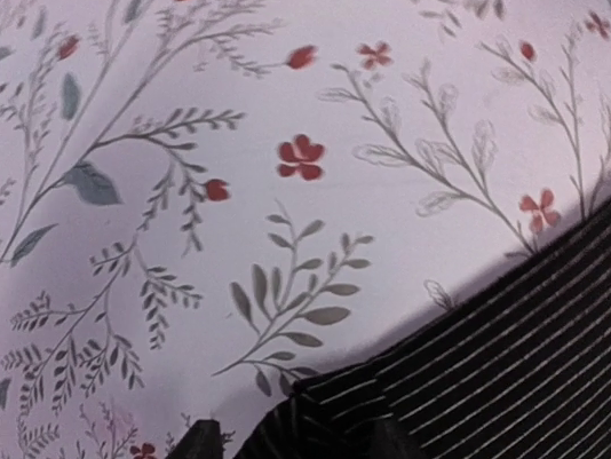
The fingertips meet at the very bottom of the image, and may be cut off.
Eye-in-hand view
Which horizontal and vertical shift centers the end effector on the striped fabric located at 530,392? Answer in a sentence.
Centering the claw on the striped fabric located at 530,392 means moving it 0.067 metres right and 0.008 metres up.

